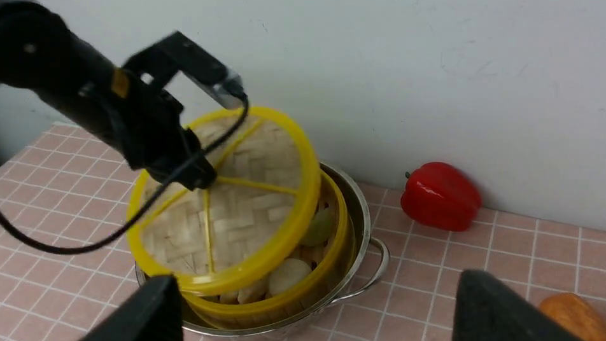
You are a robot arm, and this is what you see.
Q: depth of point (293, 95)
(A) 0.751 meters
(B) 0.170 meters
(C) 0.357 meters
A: A
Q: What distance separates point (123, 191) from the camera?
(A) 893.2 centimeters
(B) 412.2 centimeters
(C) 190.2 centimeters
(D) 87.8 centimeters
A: D
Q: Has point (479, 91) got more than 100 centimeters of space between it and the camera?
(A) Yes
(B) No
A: B
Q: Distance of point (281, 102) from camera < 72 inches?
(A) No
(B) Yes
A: B
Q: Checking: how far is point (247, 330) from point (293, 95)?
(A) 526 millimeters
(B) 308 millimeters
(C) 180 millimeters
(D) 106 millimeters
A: B
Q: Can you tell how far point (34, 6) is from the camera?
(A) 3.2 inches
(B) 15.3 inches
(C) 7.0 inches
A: B
